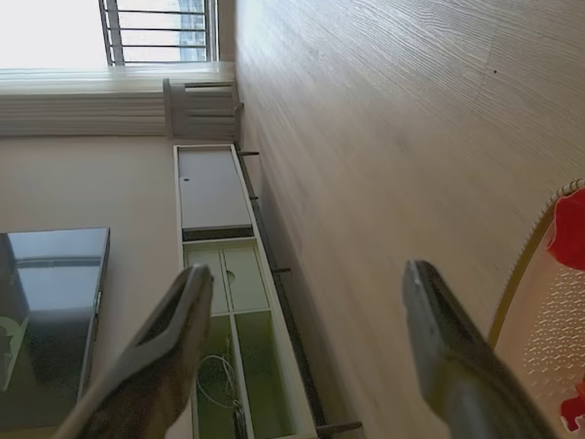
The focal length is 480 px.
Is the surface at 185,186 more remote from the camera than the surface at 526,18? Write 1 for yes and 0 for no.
1
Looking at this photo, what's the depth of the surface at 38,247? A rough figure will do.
Roughly 2.5 meters
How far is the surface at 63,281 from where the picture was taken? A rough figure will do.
Roughly 2.3 meters
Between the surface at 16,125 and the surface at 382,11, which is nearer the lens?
The surface at 382,11
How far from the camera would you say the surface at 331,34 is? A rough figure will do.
Roughly 1.4 meters
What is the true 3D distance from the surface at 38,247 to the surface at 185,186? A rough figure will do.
Roughly 0.8 meters
